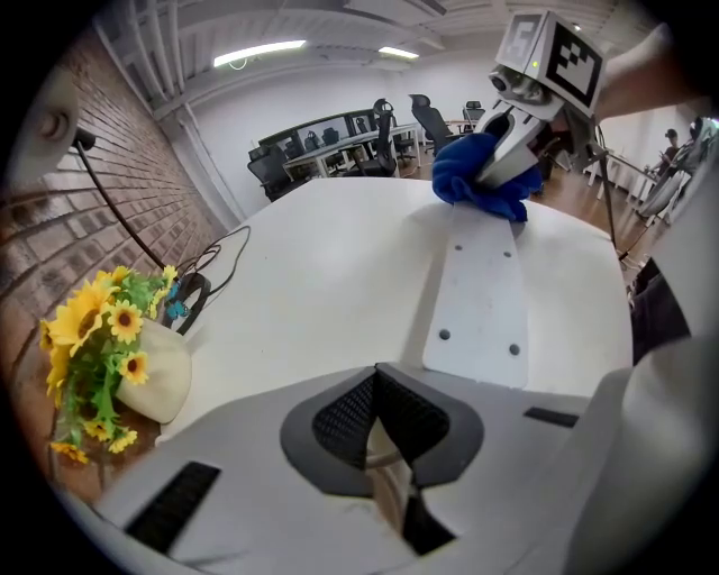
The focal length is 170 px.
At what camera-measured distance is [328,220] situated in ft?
0.913

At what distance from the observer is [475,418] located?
0.045 m

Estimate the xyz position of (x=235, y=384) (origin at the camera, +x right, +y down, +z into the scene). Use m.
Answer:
(-0.128, 0.096, 0.117)

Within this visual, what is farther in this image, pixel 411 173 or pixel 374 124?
pixel 374 124

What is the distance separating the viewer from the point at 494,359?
0.286 feet

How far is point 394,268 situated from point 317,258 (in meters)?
0.104

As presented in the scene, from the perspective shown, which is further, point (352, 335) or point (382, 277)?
point (382, 277)

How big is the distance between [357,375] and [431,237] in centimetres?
16.2

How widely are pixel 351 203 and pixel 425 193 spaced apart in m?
0.137

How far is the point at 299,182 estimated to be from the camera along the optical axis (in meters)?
2.222

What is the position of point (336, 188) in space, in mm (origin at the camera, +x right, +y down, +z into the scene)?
(-98, -242, 403)

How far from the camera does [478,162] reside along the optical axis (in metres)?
0.137

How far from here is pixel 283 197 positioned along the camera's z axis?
0.507 metres

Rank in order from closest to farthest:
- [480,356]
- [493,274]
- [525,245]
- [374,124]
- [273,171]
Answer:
[480,356] → [493,274] → [525,245] → [273,171] → [374,124]

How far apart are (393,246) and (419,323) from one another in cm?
9.9

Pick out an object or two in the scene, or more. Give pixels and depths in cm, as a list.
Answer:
- cloth (478, 181): 14.8 cm

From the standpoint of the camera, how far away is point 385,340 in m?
0.122

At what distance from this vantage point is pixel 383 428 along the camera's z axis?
9.8cm
